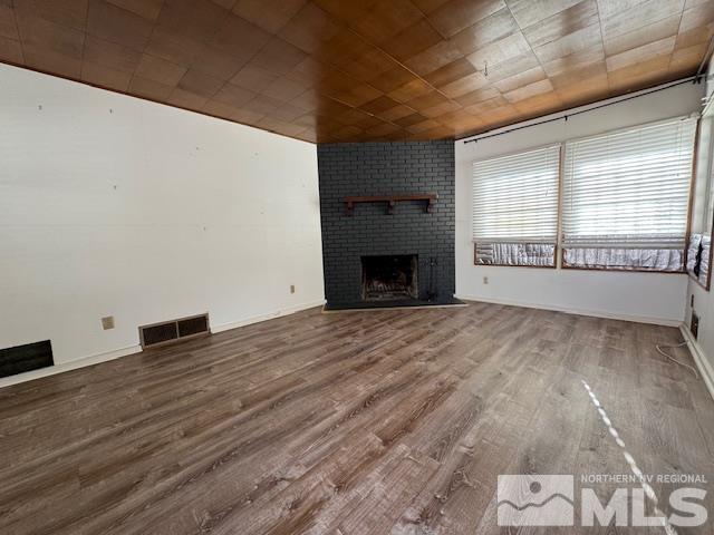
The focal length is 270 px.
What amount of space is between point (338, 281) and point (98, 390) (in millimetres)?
3084

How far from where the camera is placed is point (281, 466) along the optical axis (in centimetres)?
136

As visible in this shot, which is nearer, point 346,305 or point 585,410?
point 585,410

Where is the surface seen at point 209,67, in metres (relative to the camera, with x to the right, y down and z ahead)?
(-1.29, -1.75, 2.39)

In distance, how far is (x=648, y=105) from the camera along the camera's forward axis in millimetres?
2990

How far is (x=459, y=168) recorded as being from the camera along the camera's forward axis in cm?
450

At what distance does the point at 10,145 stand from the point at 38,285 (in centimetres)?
117

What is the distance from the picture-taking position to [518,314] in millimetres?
3652

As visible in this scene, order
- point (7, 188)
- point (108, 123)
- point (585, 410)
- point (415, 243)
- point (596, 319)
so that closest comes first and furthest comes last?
point (585, 410) → point (7, 188) → point (108, 123) → point (596, 319) → point (415, 243)

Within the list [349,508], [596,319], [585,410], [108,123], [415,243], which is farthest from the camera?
[415,243]

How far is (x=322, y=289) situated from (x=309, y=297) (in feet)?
0.92

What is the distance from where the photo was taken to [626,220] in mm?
3195

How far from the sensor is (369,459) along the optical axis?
1370mm

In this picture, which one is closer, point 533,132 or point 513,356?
point 513,356

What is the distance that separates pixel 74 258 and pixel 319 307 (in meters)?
2.90

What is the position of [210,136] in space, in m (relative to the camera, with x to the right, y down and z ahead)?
(-1.79, -1.60, 3.33)

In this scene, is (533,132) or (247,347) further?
(533,132)

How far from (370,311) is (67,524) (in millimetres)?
3331

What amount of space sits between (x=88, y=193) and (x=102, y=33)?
1.37m

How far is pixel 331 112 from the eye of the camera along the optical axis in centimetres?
329

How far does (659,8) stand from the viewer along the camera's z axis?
1896mm

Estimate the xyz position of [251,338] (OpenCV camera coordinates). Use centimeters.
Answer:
(-123, 83, 320)

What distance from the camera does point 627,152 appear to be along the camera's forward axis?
3.13 m
